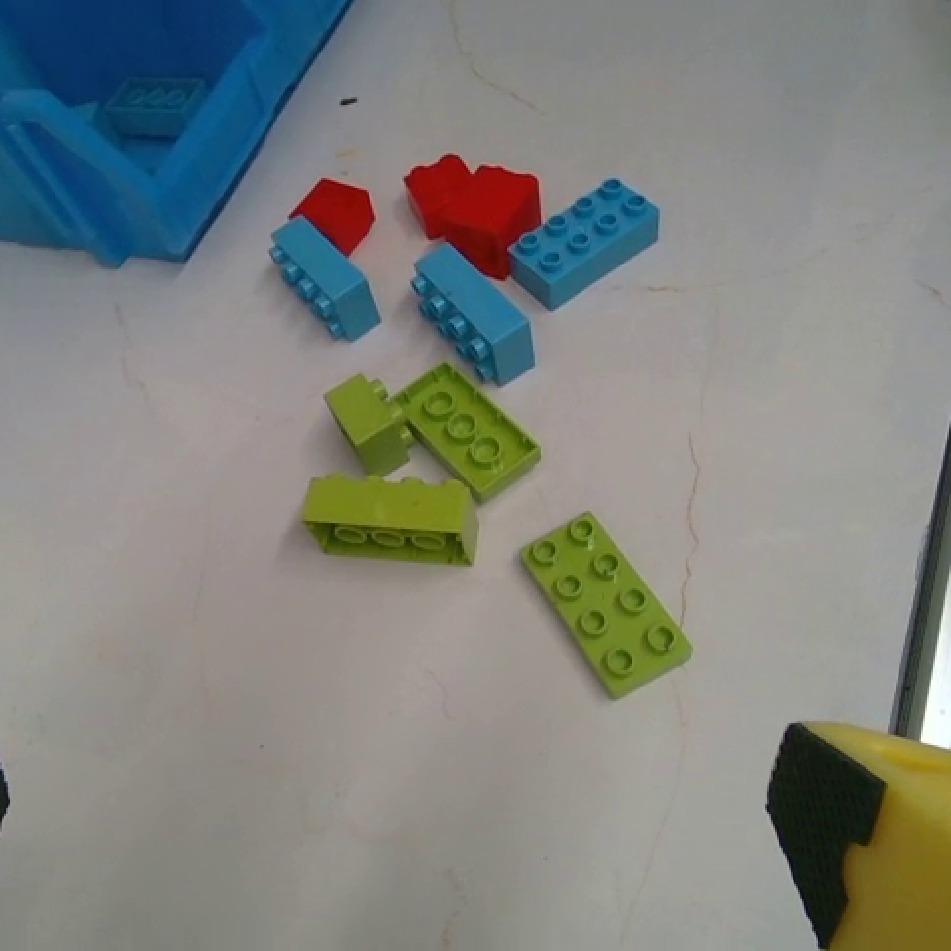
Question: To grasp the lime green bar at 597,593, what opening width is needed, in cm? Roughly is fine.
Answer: around 3 cm

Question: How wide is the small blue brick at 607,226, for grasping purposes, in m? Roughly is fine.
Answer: around 0.03 m

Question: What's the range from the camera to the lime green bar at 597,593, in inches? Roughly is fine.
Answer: around 11 in

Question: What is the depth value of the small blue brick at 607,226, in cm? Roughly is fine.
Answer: around 35 cm

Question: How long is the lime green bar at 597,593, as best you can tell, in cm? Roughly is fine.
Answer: around 6 cm

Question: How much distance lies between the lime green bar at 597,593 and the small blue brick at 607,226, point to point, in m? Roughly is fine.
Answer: around 0.17 m

